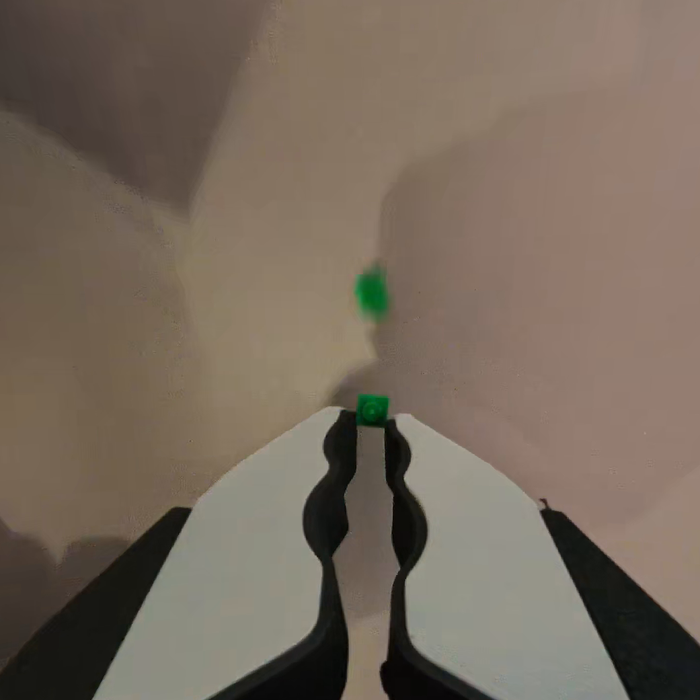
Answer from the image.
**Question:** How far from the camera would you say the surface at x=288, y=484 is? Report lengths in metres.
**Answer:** 0.098 m.

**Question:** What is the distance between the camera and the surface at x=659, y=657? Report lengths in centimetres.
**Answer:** 6.2 cm.

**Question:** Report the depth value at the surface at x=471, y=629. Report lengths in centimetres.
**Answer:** 6.6 cm.

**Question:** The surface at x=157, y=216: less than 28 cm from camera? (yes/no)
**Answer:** Yes.

